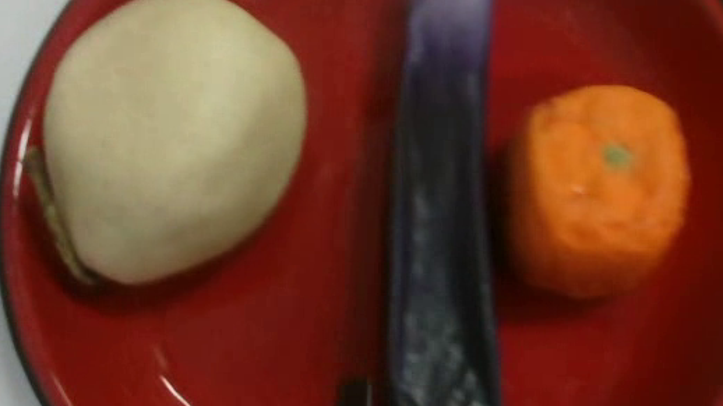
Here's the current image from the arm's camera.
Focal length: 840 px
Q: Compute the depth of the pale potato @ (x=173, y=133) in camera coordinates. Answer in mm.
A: About 243 millimetres from the camera.
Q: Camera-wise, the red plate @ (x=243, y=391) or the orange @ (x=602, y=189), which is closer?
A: It looks like the orange is nearer.
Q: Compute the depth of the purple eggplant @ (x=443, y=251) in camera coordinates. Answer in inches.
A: It's about 9.9 inches away.
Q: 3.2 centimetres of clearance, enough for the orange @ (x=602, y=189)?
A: No
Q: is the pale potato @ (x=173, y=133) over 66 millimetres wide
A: Yes
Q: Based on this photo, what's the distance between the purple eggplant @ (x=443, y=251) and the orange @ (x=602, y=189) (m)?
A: Estimated: 0.049 metres.
